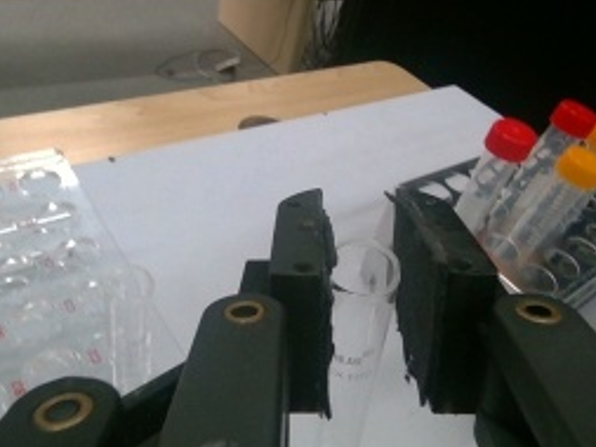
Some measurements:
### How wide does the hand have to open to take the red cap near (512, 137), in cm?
2.0 centimetres

